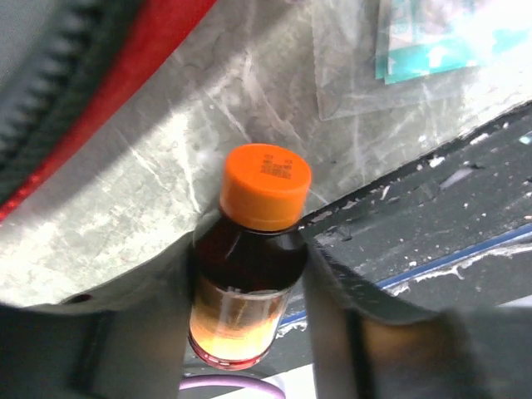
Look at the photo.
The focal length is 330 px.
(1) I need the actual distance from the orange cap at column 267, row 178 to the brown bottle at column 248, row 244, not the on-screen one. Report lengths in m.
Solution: 0.024 m
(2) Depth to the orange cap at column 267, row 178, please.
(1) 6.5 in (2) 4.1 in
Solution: 2
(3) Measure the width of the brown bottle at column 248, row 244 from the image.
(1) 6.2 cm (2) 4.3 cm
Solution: 2
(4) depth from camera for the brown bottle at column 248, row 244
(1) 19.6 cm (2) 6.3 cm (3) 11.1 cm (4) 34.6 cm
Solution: 3
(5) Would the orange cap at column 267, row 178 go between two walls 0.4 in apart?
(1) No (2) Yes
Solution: 1
